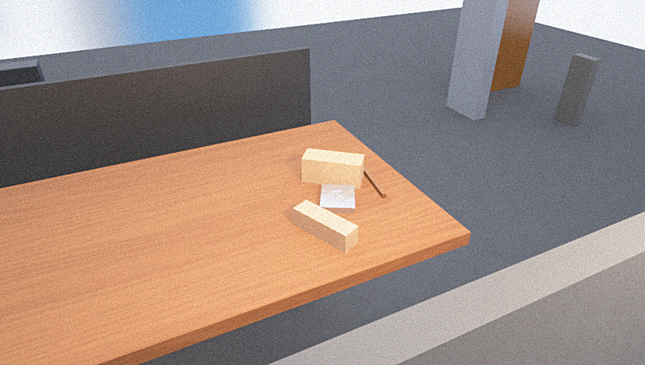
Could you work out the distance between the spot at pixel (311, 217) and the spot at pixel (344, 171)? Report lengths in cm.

15.9

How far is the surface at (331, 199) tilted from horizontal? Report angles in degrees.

0

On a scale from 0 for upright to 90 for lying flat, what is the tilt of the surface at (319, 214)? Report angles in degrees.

90

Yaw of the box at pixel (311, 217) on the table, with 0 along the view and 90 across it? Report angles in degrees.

49

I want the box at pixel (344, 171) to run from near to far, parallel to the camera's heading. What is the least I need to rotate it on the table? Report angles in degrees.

76

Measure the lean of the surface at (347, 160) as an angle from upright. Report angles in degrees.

89

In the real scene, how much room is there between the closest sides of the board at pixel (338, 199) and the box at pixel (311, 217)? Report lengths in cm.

2.4

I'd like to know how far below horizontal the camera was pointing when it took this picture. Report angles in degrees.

32

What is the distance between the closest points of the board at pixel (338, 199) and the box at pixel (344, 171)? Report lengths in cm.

0.6

